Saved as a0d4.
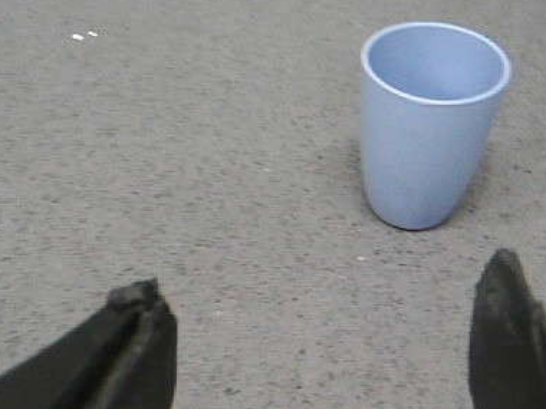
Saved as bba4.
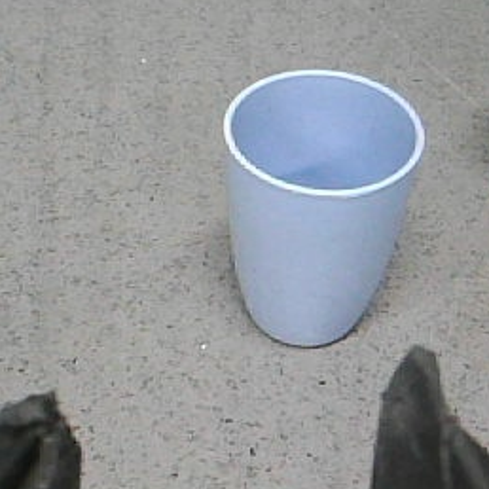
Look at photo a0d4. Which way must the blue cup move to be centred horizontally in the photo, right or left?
left
